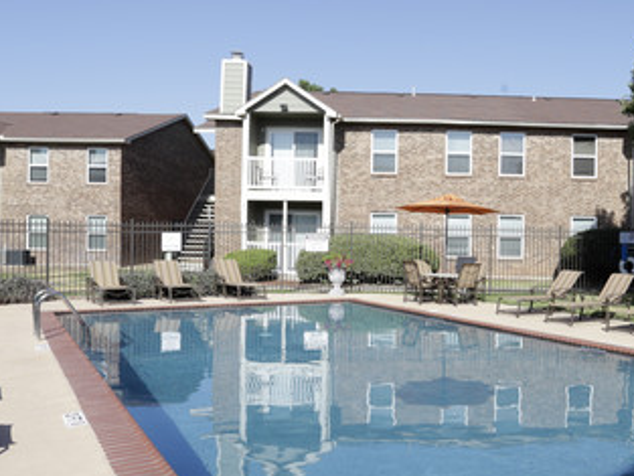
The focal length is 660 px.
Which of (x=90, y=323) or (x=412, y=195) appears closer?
(x=90, y=323)

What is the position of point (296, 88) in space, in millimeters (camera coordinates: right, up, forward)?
(-648, 5688, 25752)

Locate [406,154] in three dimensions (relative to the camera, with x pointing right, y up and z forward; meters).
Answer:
(3.63, 3.33, 26.32)

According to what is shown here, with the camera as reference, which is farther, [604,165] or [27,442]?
[604,165]

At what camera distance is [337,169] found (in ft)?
87.5

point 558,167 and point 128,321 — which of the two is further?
point 558,167

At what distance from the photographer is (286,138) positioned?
27.3 meters

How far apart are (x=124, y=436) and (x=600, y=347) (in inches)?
324

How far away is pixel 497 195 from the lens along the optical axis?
25797 mm

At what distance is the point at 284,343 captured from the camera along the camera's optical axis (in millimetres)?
12806

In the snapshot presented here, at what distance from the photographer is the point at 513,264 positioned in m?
25.6

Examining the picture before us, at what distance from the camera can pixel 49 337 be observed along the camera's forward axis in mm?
12191

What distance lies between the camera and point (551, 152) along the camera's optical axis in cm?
2550

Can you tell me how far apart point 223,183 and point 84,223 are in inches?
313

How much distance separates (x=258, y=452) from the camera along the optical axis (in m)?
6.65

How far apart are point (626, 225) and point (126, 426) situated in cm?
2315

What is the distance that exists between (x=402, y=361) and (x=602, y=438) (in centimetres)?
455

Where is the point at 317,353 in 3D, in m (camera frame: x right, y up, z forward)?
(0.04, -2.04, 11.74)

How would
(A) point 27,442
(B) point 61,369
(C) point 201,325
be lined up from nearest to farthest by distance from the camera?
(A) point 27,442 → (B) point 61,369 → (C) point 201,325

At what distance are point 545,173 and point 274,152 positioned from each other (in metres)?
11.0

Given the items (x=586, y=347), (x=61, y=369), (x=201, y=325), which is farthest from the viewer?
(x=201, y=325)

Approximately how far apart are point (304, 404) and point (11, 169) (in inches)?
1106

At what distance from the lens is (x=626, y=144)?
24939 mm
